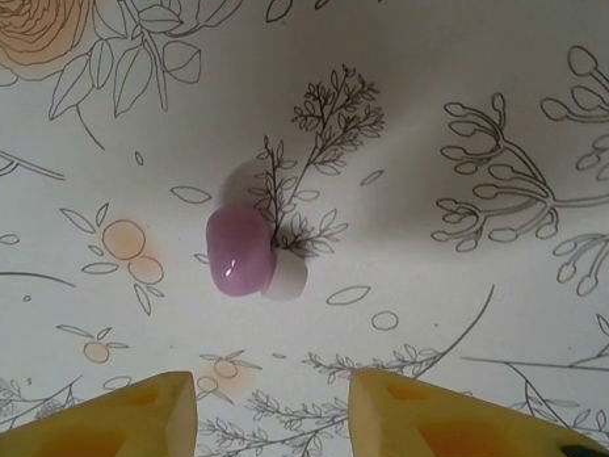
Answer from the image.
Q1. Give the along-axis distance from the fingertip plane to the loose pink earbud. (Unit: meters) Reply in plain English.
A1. Measured along the approach axis, the fingertips are short of the loose pink earbud by 0.026 m.

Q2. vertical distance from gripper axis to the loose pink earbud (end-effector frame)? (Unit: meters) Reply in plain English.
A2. In the gripper frame, the vertical correction needed to align with the loose pink earbud is 0.015 m up.

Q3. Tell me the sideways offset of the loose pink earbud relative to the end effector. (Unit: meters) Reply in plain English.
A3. The side-to-side move that centers the gripper on the loose pink earbud is 0.007 m left.

